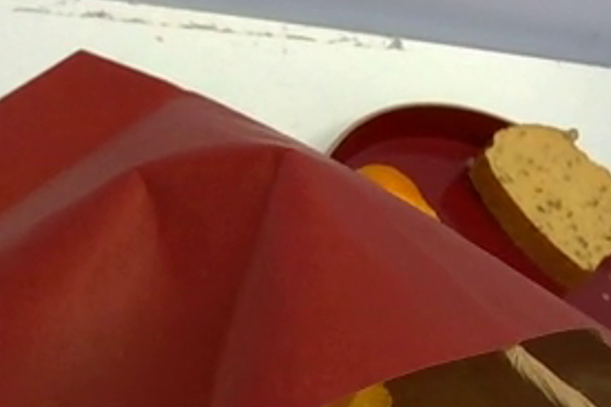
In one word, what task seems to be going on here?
Covering
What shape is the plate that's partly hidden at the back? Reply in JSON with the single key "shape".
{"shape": "round"}
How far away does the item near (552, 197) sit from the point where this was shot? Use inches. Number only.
22.3
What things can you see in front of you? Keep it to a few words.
Red sheet, dark red plate, bread-like slice, orange-yellow items, white surface
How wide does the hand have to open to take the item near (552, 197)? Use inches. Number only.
4.4
